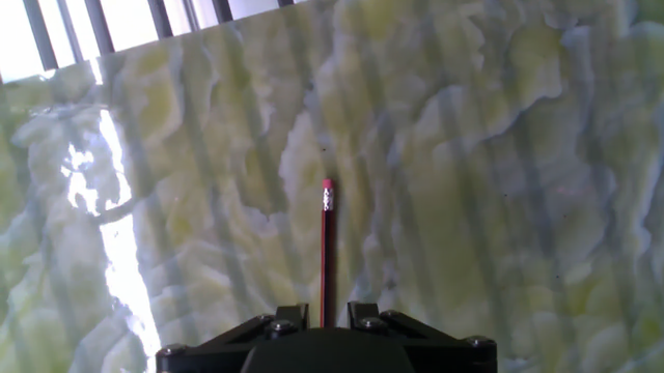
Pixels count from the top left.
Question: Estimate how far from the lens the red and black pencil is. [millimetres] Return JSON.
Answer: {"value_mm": 302}

